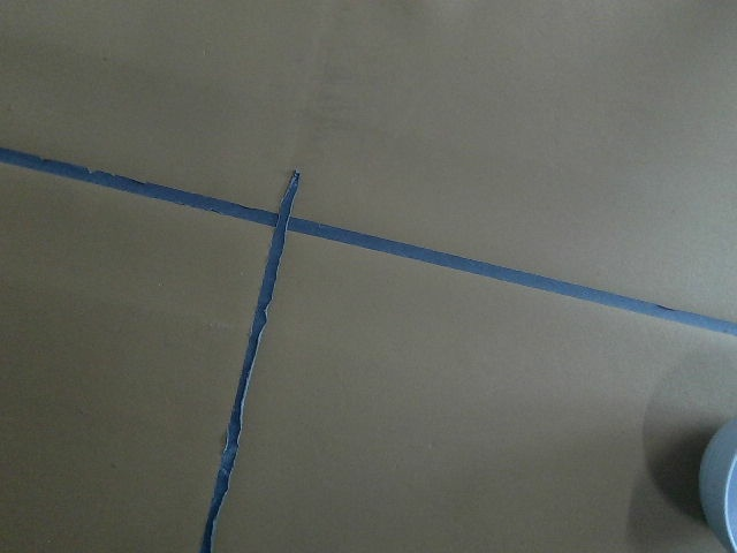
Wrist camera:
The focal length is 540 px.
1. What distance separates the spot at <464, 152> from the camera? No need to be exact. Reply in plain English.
40 cm or so.
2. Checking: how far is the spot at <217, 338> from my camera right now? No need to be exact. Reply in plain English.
Estimated at 38 cm.
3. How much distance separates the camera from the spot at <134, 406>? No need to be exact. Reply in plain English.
37 cm or so.
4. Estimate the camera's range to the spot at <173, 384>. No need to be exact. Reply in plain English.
Roughly 37 cm.
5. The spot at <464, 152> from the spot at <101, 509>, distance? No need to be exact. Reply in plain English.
Approximately 36 cm.
